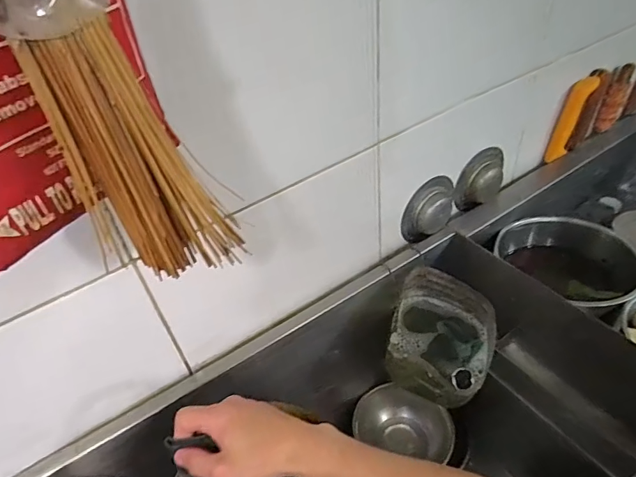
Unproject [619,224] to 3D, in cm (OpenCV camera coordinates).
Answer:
(50.4, -2.3, 73.2)

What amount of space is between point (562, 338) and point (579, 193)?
39.3 cm

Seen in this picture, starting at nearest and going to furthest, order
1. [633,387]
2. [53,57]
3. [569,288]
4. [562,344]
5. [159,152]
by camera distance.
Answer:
[53,57] → [159,152] → [633,387] → [562,344] → [569,288]

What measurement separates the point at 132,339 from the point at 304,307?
0.705 feet

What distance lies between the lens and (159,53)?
327mm

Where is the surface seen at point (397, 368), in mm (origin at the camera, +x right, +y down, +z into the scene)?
(110, 180, 603)

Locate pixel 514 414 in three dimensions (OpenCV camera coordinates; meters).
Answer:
(0.277, 0.247, 0.616)

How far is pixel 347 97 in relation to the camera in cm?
48.1

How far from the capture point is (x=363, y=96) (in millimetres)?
479

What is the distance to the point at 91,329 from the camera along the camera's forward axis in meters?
0.43

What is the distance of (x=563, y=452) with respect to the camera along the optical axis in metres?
0.57

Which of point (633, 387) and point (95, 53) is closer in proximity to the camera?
point (95, 53)

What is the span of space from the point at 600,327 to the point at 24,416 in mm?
628

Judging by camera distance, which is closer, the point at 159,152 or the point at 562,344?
the point at 159,152

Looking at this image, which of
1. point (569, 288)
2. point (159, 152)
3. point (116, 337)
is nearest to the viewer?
point (159, 152)

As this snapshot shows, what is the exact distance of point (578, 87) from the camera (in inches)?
26.68

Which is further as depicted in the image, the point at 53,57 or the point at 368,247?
the point at 368,247

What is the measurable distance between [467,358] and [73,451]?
0.48m

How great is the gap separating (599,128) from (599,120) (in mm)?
20

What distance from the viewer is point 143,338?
46.5 centimetres

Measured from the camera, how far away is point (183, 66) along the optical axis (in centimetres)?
33.9

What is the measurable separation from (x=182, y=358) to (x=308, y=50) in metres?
0.37

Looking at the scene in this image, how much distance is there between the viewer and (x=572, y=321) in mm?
554
